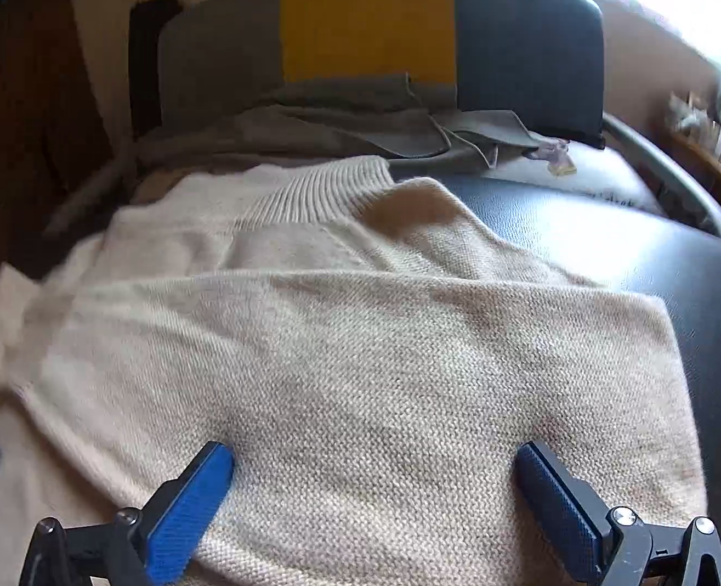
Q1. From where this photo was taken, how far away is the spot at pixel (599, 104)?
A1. 547 millimetres

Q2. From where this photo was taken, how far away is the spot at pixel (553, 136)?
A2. 558 millimetres

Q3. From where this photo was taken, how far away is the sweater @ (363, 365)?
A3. 117 millimetres

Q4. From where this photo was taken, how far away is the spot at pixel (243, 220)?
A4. 207 millimetres

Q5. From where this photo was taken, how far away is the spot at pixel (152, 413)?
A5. 108 millimetres

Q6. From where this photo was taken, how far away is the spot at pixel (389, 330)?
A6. 128 millimetres

